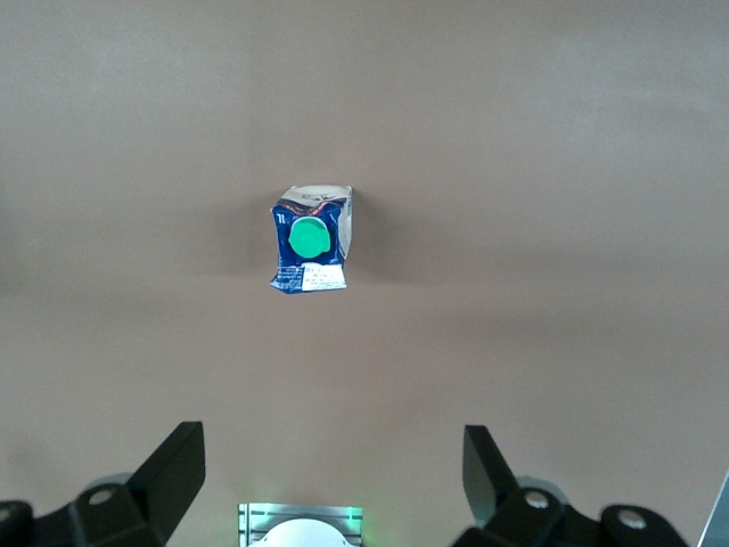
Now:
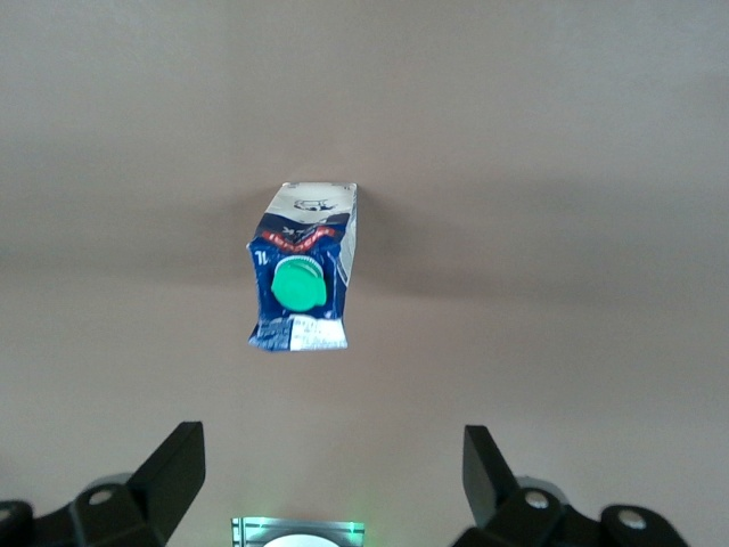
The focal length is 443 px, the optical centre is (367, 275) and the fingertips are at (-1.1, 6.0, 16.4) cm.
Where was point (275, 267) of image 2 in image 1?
[291, 225]
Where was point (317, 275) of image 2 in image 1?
[323, 227]
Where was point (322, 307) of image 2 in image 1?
[327, 253]
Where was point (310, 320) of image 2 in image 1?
[317, 267]
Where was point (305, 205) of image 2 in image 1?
[311, 197]
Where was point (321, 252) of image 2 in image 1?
[326, 214]
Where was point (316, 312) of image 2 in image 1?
[322, 259]
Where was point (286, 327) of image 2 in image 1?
[299, 274]
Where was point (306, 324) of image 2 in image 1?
[315, 270]
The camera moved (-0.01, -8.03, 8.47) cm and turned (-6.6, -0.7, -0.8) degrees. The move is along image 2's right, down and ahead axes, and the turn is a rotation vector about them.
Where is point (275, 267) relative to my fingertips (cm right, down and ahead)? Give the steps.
Match in image 1: (291, 225)
Lens distortion: small
Without the rotation = (291, 225) rotated by (6.6, 0.7, 0.8) degrees = (296, 172)
Shift in y = 172 - 267 = -95 px
Pixels from centre = 172 - 275 = -103 px
Depth = (focal length · move down - pixels from centre · move ahead) / shift = (443 · (-8.03) - (-103) · 8.47) / (-95) = (-3557.29 - (-872.41)) / (-95) = -2684.88 / (-95) = 28.3 cm
Right of the camera = (x - centre x) · depth / focal length = (275 - 367) · 28.3 / 443 = -5.9 cm
Down from the camera = (y - centre y) · depth / focal length = (267 - 275) · 28.3 / 443 = -0.5 cm
Offset = (right, down, depth) - fingertips = (-5.9, -0.5, 28.3) - (-1.1, 6.0, 16.4) = (-4.8, -6.5, 11.9) cm
Between the fingers? no
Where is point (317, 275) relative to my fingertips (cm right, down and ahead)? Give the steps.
Match in image 1: (323, 227)
Lens distortion: small
Without the rotation = (323, 227) rotated by (6.6, 0.7, 0.8) degrees = (329, 174)
Shift in y = 174 - 275 = -101 px
Pixels from centre = 174 - 275 = -101 px
Depth = (focal length · move down - pixels from centre · move ahead) / shift = (443 · (-8.03) - (-101) · 8.47) / (-101) = (-3557.29 - (-855.47)) / (-101) = -2701.82 / (-101) = 26.8 cm
Right of the camera = (x - centre x) · depth / focal length = (317 - 367) · 26.8 / 443 = -3.0 cm
Down from the camera = (y - centre y) · depth / focal length = (275 - 275) · 26.8 / 443 = 0.0 cm
Offset = (right, down, depth) - fingertips = (-3.0, 0.0, 26.8) - (-1.1, 6.0, 16.4) = (-1.9, -6.0, 10.4) cm
Between the fingers? no
